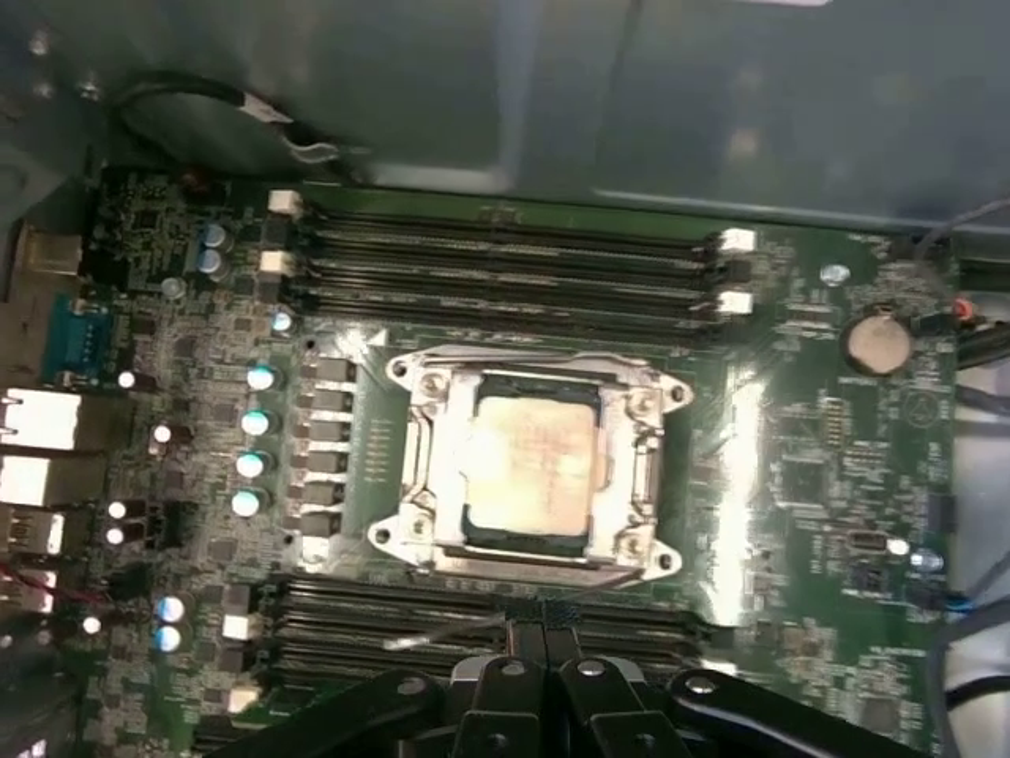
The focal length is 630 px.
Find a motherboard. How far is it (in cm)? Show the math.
Position in the image: (418, 411)
Endpoints: (106, 463), (950, 520)
Apparent size = sqrt((950 - 106)^2 + (520 - 463)^2) = 846 px
Actual size ≈ 28.8 cm
Distance from the camera = focal length * actual size / apparent size = 630 * 28.8 / 846 = 21.4 cm
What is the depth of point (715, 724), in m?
0.10
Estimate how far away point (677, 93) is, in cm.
15.1
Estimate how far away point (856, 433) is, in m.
0.21
